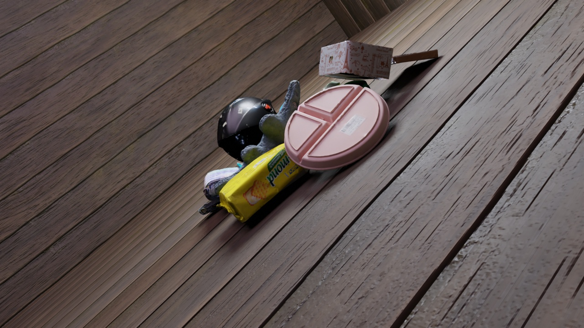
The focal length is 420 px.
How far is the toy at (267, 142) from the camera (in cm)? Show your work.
Endpoints: (299, 87), (208, 198)
Actual span ≈ 37.1 cm
Span in the image = √((299 - 208)² + (198 - 87)²) = 144 px
Depth = focal length · actual span / span in the image = 420 · 37.1 / 144 = 108.2 cm
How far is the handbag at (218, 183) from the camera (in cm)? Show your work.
Endpoints: (235, 166), (211, 200)
Actual span ≈ 12.3 cm
Span in the image = √((235 - 211)² + (200 - 166)²) = 42 px
Depth = focal length · actual span / span in the image = 420 · 12.3 / 42 = 123.0 cm
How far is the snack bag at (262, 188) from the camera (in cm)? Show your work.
Endpoints: (226, 210), (289, 158)
Actual span ≈ 18.6 cm
Span in the image = √((289 - 226)² + (210 - 158)²) = 82 px
Depth = focal length · actual span / span in the image = 420 · 18.6 / 82 = 95.3 cm
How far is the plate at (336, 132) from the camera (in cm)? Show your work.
Endpoints: (285, 128), (387, 127)
Actual span ≈ 21.1 cm
Span in the image = √((387 - 285)² + (128 - 127)²) = 102 px
Depth = focal length · actual span / span in the image = 420 · 21.1 / 102 = 86.9 cm
